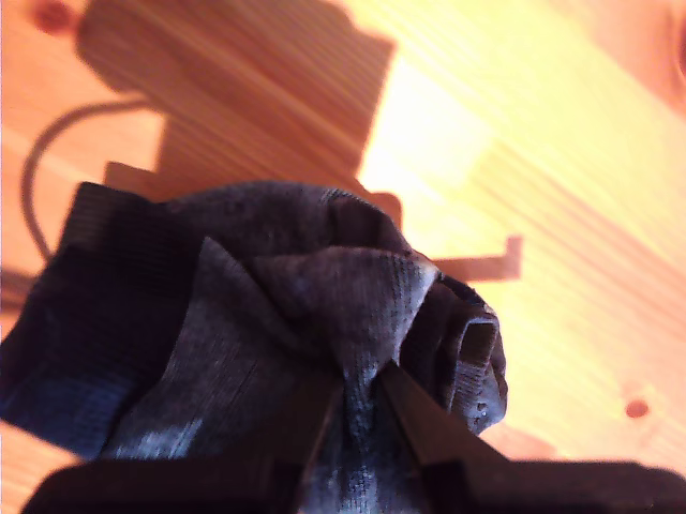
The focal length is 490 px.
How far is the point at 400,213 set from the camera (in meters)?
0.188

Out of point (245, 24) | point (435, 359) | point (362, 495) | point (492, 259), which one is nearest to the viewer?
point (362, 495)

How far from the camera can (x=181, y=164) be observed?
176 millimetres

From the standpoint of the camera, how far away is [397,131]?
0.181 meters

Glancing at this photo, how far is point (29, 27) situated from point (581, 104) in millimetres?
196

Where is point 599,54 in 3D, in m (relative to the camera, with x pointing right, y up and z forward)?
(0.093, 0.076, 0.182)

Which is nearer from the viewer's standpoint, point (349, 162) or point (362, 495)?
point (362, 495)

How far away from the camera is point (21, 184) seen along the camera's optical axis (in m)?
0.172

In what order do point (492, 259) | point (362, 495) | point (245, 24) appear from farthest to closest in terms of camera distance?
point (492, 259) > point (245, 24) > point (362, 495)

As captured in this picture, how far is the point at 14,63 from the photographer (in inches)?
6.40

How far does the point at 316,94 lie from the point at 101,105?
7.4 centimetres

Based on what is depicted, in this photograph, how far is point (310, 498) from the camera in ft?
0.258

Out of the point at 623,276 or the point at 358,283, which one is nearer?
the point at 358,283

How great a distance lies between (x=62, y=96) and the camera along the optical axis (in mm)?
167

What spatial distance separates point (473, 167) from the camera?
0.614ft

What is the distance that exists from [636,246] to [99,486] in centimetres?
21.0

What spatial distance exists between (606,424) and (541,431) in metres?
0.030

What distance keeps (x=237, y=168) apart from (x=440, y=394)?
107 mm

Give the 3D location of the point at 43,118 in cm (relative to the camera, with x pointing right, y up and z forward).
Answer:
(-10.5, 4.7, 16.7)

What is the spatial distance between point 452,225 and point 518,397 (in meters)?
0.084

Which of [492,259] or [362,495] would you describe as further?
[492,259]

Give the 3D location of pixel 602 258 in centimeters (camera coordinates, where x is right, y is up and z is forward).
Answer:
(10.4, -0.1, 20.2)

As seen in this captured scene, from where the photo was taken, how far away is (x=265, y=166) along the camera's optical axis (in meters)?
0.179
